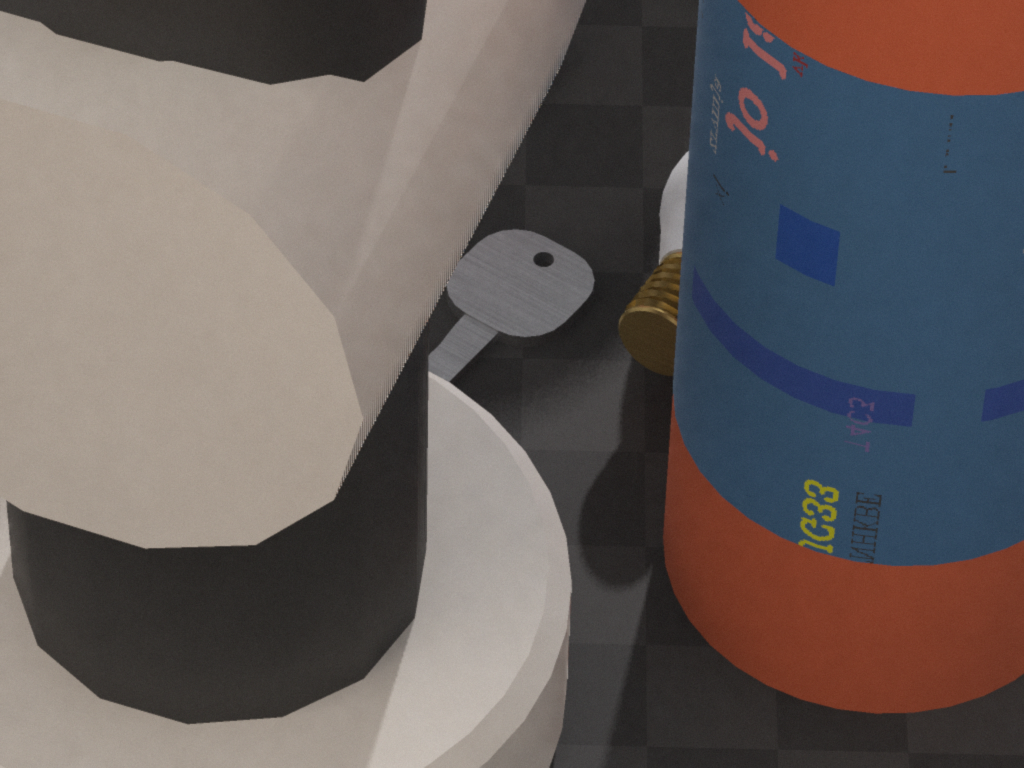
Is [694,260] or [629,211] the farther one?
[629,211]

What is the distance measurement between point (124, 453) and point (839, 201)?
119 millimetres

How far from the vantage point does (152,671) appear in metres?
0.759

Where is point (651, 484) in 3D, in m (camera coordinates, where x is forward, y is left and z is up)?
(0.850, -0.025, -0.018)

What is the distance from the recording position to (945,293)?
737mm

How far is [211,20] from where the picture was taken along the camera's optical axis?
25.61 inches

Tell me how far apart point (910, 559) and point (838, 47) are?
115 millimetres

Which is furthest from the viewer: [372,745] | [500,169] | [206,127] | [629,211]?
[629,211]

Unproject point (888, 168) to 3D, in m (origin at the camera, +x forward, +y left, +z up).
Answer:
(0.718, -0.058, 0.033)

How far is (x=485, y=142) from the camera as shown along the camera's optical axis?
2.299 feet

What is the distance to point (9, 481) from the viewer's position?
0.711 metres

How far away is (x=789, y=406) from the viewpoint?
76.6 cm

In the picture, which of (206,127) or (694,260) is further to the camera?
(694,260)

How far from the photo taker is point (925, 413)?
75.8 cm

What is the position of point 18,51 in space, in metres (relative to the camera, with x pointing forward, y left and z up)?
(0.656, 0.069, 0.047)

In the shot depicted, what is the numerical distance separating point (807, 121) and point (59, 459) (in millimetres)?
126

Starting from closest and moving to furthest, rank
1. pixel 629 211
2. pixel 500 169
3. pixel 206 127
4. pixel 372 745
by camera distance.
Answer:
pixel 206 127 < pixel 500 169 < pixel 372 745 < pixel 629 211

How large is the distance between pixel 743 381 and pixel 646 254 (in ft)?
0.398

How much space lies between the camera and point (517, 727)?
0.772m

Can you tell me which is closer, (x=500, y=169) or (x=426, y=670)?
(x=500, y=169)

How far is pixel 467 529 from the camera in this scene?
0.796 metres

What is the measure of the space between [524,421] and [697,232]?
0.103 metres

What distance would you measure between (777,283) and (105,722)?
132 mm
